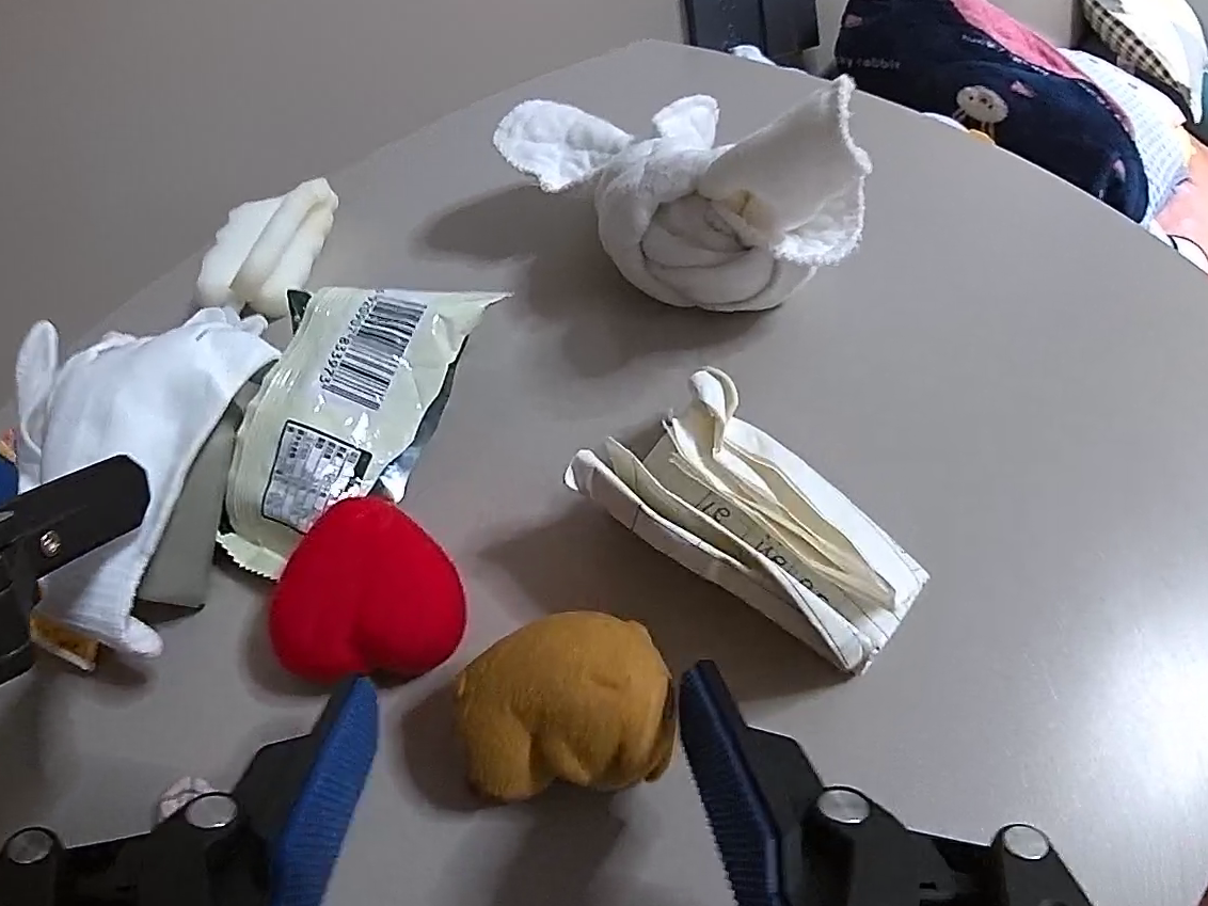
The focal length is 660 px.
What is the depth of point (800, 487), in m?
0.134
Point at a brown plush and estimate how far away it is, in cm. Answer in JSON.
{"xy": [570, 697], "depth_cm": 11.3}
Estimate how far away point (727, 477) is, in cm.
13.6
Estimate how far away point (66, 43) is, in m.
0.202
